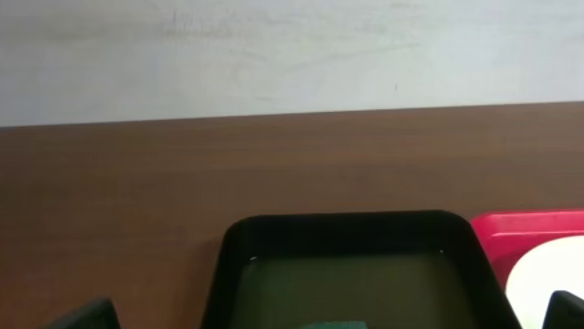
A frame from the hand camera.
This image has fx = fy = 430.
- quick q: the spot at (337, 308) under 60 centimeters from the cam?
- Yes.
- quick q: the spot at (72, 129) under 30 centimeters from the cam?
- No.
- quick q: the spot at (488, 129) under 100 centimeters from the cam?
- Yes.
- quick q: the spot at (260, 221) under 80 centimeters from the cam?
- Yes.
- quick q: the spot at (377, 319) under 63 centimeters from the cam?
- Yes.
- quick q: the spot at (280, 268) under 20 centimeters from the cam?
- No.
